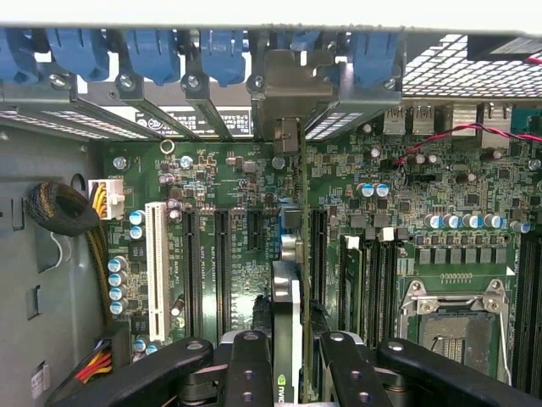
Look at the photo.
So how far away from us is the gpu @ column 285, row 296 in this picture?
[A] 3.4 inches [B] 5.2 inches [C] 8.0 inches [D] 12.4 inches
B
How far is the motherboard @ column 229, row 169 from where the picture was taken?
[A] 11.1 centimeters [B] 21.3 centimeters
B
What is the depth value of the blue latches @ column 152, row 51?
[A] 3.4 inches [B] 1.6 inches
A
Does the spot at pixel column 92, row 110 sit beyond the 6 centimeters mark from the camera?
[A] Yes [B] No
A
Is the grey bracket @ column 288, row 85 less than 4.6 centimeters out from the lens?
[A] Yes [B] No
B
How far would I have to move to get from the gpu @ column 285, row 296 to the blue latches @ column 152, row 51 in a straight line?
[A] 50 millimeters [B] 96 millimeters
B
